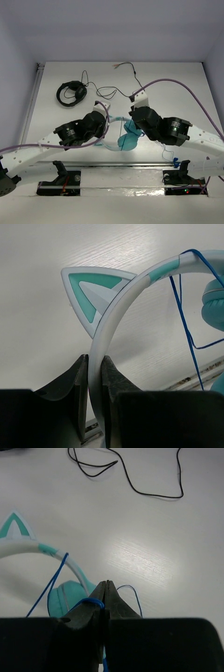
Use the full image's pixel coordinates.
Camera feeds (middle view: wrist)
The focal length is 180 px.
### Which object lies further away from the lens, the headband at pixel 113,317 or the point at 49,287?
point at 49,287

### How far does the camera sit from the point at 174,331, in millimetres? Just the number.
320

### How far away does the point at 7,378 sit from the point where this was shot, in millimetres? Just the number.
281

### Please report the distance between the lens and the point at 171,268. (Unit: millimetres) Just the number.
124

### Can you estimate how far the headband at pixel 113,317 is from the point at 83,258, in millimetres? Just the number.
212

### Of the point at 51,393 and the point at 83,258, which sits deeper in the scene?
point at 83,258

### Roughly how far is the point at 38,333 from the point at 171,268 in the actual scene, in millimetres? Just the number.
231

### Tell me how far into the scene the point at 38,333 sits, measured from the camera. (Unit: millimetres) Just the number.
287

